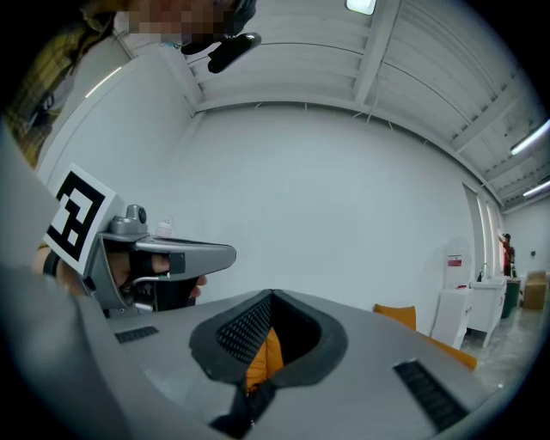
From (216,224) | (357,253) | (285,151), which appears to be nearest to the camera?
(357,253)

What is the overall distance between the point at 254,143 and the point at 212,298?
1304 mm

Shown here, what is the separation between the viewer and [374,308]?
0.69 meters

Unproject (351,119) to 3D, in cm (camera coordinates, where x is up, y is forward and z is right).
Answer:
(116.1, 110.9, 86.3)

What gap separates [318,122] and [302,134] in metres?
0.28

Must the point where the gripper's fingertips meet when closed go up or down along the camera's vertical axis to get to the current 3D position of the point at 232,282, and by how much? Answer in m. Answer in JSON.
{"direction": "down", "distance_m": 0.346}

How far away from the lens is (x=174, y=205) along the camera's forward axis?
3.197 feet

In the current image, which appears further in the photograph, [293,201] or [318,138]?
[318,138]

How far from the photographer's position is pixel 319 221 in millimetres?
869

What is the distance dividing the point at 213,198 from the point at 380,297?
1.46 metres

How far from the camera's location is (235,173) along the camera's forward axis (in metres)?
1.00

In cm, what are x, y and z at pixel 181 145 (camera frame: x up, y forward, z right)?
(81.9, 108.2, -98.5)

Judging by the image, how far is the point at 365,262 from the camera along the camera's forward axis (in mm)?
781

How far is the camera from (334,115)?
1.13 metres

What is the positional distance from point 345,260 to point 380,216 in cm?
46.0

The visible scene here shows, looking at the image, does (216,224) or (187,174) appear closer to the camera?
(216,224)

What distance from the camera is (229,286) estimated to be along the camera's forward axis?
802 mm

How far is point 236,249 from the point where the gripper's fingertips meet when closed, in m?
0.80

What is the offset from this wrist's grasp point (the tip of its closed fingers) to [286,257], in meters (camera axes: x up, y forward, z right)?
(-0.171, 0.720, 0.082)

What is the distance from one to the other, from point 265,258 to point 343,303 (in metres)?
0.61

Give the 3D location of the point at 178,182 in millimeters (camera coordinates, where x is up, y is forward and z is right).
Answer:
(381, 1031, -910)

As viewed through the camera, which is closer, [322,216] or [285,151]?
[322,216]

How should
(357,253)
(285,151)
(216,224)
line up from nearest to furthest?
(357,253)
(216,224)
(285,151)

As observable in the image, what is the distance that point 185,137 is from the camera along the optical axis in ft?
3.65

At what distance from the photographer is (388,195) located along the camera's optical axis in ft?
2.89

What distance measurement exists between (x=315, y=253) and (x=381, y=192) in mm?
767

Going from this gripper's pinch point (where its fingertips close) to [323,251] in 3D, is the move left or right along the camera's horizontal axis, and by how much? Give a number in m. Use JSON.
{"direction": "right", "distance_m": 0.327}
